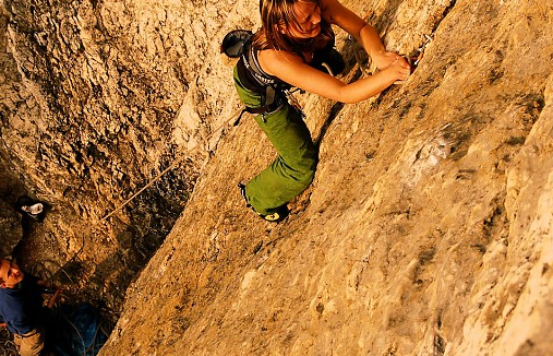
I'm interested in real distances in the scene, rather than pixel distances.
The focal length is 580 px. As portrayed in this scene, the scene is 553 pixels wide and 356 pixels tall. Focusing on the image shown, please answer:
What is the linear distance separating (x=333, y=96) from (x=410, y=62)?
699 mm

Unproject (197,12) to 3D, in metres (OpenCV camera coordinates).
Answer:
(-1.07, -2.26, 7.86)

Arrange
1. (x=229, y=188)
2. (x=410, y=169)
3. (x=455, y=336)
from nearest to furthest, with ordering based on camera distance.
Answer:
(x=455, y=336), (x=410, y=169), (x=229, y=188)

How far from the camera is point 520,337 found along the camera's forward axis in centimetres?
198

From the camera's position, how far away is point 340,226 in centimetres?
353

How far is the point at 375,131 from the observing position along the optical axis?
3.80 metres

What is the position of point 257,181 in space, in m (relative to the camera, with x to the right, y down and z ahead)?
(-0.15, 0.03, 4.53)

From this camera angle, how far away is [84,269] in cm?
968

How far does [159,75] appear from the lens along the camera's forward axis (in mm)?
8565

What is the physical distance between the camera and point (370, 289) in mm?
2946

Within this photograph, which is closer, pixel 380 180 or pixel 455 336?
pixel 455 336

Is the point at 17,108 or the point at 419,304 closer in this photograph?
the point at 419,304

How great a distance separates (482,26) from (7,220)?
8.14m

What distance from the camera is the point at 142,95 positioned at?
8660mm

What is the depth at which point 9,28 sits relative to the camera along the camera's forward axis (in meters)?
8.44

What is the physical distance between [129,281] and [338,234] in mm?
6817

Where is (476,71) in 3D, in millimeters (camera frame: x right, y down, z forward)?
(1120, -599, 3300)

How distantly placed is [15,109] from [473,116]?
25.0 ft

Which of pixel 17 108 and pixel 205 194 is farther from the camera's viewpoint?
pixel 17 108

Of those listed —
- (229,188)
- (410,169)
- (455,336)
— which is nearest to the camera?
(455,336)

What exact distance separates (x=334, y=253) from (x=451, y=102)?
1073 millimetres

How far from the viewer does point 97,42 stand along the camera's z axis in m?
8.45

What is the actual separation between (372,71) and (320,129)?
73cm
